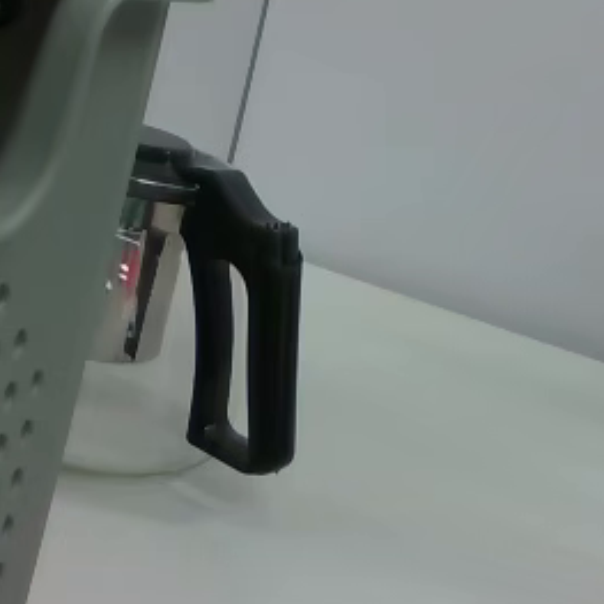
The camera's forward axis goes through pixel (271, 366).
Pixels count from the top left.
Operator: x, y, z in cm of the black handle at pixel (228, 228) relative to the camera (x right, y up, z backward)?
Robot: (-1.4, 4.7, -48.2)
